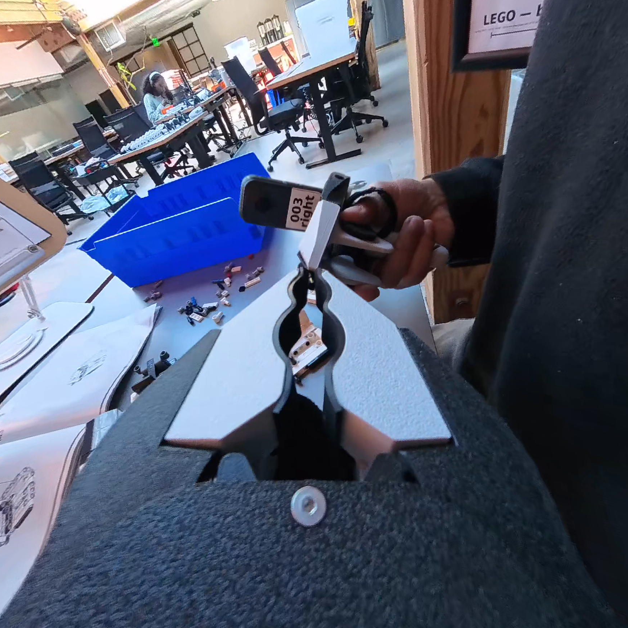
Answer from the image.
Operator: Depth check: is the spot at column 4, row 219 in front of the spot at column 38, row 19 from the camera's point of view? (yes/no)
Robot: Yes
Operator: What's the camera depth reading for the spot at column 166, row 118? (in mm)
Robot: 3222 mm
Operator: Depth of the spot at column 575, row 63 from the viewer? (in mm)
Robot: 134 mm
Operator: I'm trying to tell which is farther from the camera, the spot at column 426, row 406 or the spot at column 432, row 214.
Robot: The spot at column 432, row 214
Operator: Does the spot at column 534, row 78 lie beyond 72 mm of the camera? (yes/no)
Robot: Yes
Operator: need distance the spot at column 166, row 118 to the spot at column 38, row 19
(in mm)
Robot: 4405 mm
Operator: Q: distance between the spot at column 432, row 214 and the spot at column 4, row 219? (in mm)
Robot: 585 mm
